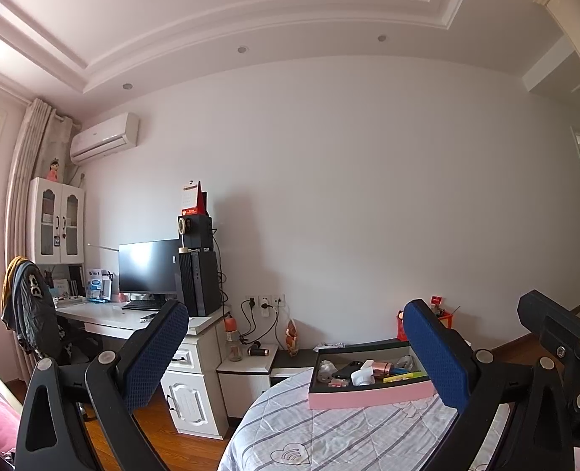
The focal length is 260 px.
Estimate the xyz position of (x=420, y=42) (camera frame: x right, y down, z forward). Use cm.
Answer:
(104.4, -153.9, 145.6)

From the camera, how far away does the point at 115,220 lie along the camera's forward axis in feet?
6.008

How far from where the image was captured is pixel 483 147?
1.578 metres

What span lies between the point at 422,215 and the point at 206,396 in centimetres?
171.6

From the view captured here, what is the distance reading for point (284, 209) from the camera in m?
1.685

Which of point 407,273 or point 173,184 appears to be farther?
point 173,184

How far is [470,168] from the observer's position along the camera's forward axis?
1.580 meters

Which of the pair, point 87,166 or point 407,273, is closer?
point 407,273

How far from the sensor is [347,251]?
1.628m

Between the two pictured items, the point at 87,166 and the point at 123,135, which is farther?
the point at 87,166

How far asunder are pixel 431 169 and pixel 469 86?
104.9cm

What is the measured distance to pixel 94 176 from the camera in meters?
1.902

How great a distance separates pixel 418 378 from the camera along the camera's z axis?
0.445m

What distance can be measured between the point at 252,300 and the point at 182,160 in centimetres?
115.7

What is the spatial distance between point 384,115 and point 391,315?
1.415 m

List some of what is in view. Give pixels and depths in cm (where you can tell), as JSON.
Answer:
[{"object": "striped bed", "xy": [321, 446], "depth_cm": 34.7}, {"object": "draped chair", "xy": [30, 307]}, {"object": "monitor", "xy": [148, 267], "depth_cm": 158.8}, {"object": "rose-gold cylinder", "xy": [380, 368], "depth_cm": 56.5}, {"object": "white desk", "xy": [102, 320], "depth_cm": 119.2}, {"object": "pink box", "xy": [367, 398], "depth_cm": 46.1}]

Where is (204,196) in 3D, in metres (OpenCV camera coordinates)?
(-0.544, -0.245, 1.567)

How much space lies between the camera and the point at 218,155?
176.8 cm
